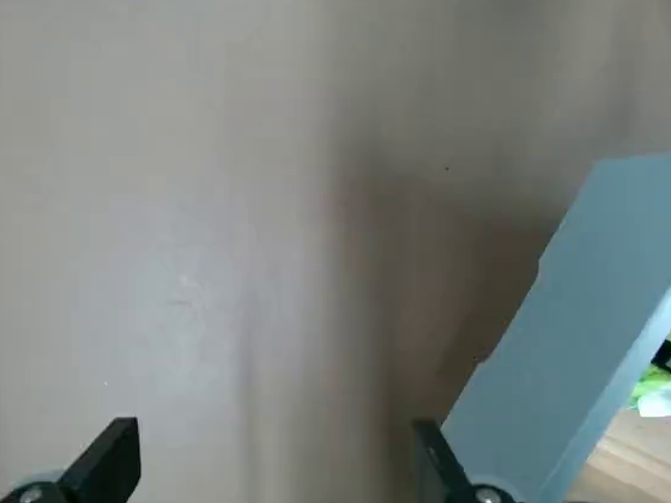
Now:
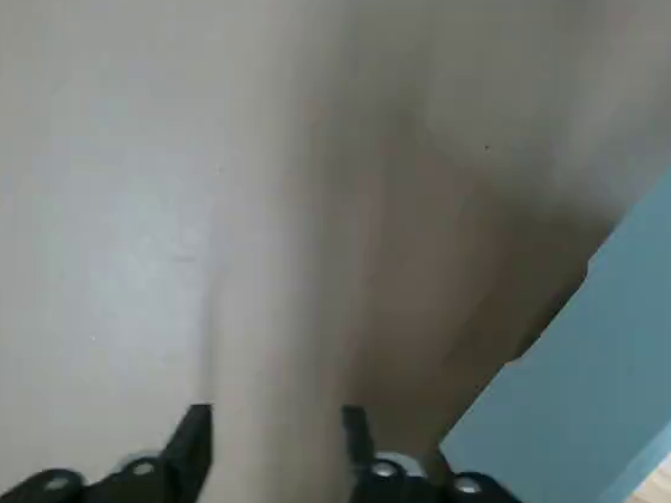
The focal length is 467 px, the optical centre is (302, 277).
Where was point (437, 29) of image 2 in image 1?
[378, 73]
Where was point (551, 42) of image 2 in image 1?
[484, 67]
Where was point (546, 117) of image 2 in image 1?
[494, 133]
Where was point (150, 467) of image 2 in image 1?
on the gripper
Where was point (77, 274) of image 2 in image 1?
[90, 333]
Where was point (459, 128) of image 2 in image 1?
[414, 155]
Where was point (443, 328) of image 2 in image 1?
[435, 342]
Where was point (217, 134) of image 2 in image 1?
[197, 193]
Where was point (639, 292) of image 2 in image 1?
[578, 274]
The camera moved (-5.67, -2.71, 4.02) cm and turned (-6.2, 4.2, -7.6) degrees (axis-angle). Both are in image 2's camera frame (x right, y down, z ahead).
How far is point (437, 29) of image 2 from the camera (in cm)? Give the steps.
In image 1: (378, 73)
Lens distortion: small
Corrected for the turn = (378, 73) rotated by (6.2, -4.2, 7.6) degrees = (377, 23)
Disparity in x = 377 − 437 = -60 px
Pixels from centre = 377 − 302 = 75 px
Depth = (focal length × move right − pixels from centre × move ahead) / disparity = (467 × (-5.67) − 75 × 4.02) / (-60) = (-2647.89 − 301.5) / (-60) = -2949.39 / (-60) = 49.2 cm
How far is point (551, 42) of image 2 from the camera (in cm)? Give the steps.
In image 1: (484, 67)
Lens distortion: small
Corrected for the turn = (484, 67) rotated by (6.2, -4.2, 7.6) degrees = (484, 35)
Disparity in x = 484 − 551 = -67 px
Pixels from centre = 484 − 302 = 182 px
Depth = (focal length × move right − pixels from centre × move ahead) / disparity = (467 × (-5.67) − 182 × 4.02) / (-67) = (-2647.89 − 731.64) / (-67) = -3379.53 / (-67) = 50.4 cm
